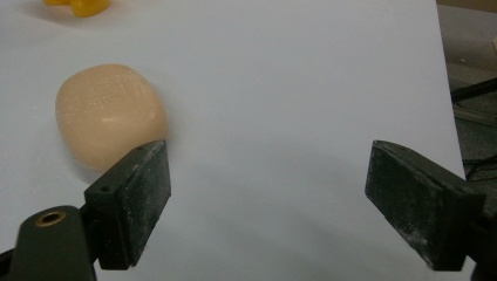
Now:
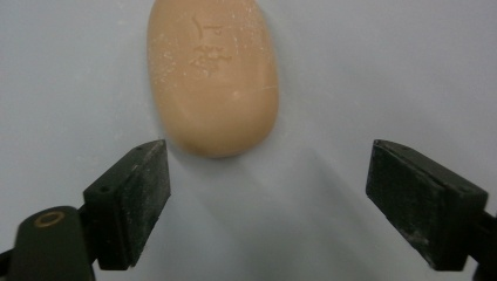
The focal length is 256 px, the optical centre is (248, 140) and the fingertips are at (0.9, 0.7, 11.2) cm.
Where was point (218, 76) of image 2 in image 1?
[112, 105]
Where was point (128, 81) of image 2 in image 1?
[44, 150]
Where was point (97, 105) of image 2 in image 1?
[14, 174]
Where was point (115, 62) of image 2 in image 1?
[31, 142]
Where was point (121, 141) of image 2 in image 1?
[39, 192]
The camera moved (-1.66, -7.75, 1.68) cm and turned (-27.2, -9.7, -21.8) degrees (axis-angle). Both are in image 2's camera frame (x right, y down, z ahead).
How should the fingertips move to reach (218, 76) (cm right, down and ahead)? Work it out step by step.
Same point in image 1: (112, 105)
Lens distortion: small
Corrected for the turn = (112, 105) rotated by (27.2, 9.7, 21.8) degrees = (188, -81)
Shift in y = -81 − 76 = -157 px
Pixels from centre = -81 − 140 = -221 px
Depth = (focal length × move down − pixels from centre × move ahead) / shift = (256 × (-7.75) − (-221) × 1.68) / (-157) = (-1984 − (-371.28)) / (-157) = -1612.72 / (-157) = 10.3 cm
Right of the camera = (x − centre x) × depth / focal length = (218 − 248) × 10.3 / 256 = -1.2 cm
Down from the camera = (y − centre y) × depth / focal length = (76 − 140) × 10.3 / 256 = -2.6 cm
Offset = (right, down, depth) − fingertips = (-1.2, -2.6, 10.3) − (0.9, 0.7, 11.2) = (-2.1, -3.3, -0.9) cm
If I closed now, would that point be between the fingertips? no
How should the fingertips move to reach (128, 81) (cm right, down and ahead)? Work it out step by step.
Same point in image 1: (44, 150)
Lens distortion: small
Corrected for the turn = (44, 150) rotated by (27.2, 9.7, 21.8) degrees = (114, -47)
Shift in y = -47 − 81 = -128 px
Pixels from centre = -47 − 140 = -187 px
Depth = (focal length × move down − pixels from centre × move ahead) / shift = (256 × (-7.75) − (-187) × 1.68) / (-128) = (-1984 − (-314.16)) / (-128) = -1669.84 / (-128) = 13.0 cm
Right of the camera = (x − centre x) × depth / focal length = (128 − 248) × 13.0 / 256 = -6.1 cm
Down from the camera = (y − centre y) × depth / focal length = (81 − 140) × 13.0 / 256 = -3.0 cm
Offset = (right, down, depth) − fingertips = (-6.1, -3.0, 13.0) − (0.9, 0.7, 11.2) = (-7.0, -3.7, 1.8) cm
If I closed now, would that point be between the fingertips? no
